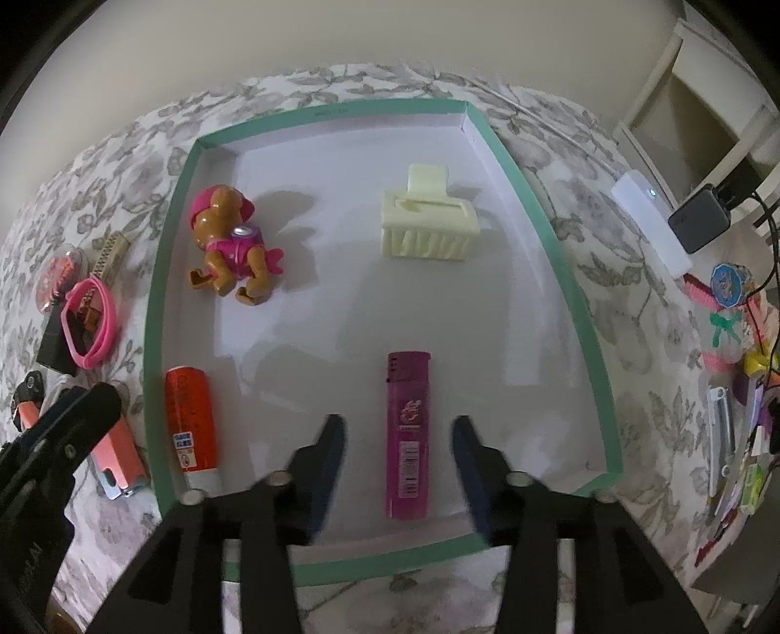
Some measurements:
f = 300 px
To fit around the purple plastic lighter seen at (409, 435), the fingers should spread two centimetres.
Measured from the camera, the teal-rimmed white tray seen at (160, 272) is thirteen centimetres away.
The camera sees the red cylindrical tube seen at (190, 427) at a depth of eleven centimetres.
